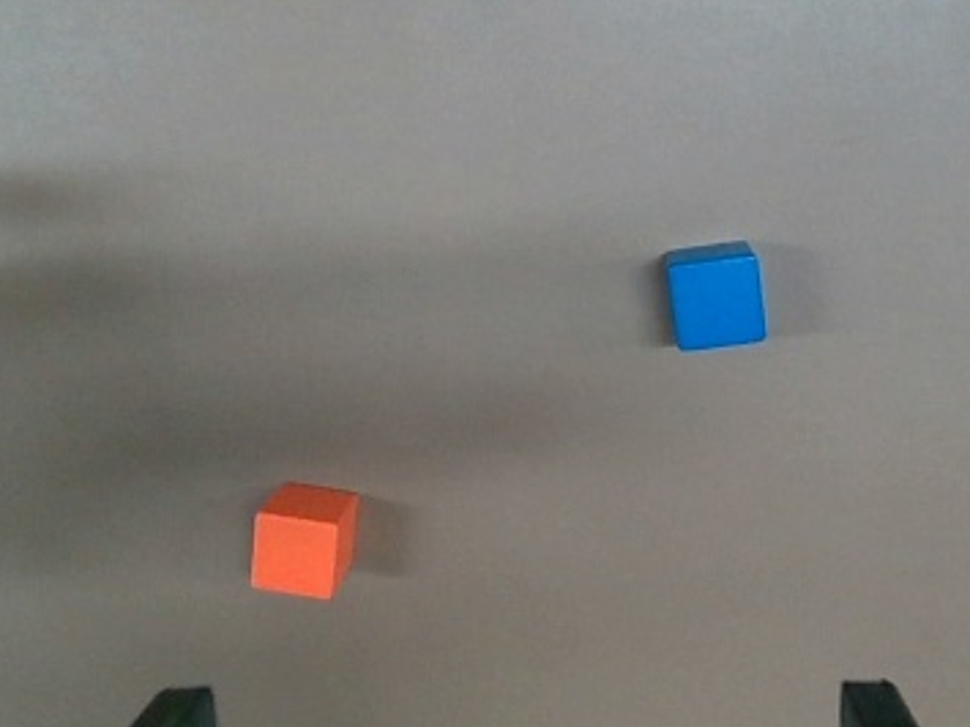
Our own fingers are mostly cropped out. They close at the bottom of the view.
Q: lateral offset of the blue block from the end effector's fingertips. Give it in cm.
7.6 centimetres right

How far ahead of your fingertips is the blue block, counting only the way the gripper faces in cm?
roughly 42.0 centimetres

